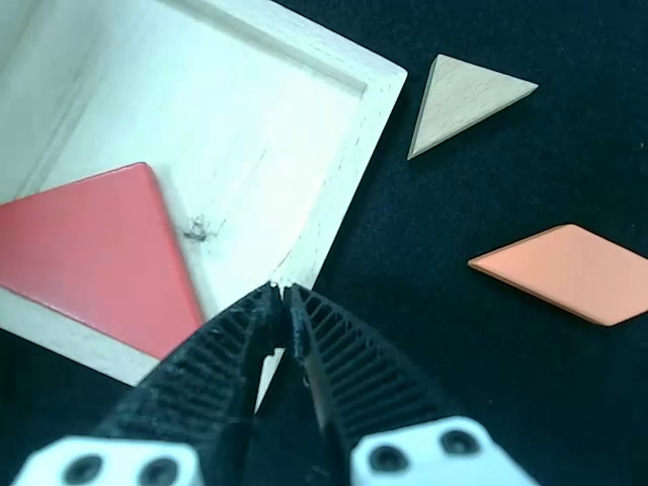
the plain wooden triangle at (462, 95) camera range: 151 mm.
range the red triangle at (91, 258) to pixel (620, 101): 186 mm.
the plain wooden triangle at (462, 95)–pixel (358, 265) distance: 65 mm.
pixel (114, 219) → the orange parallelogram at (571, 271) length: 147 mm.
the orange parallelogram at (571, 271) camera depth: 149 mm.
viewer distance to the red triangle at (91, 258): 144 mm.
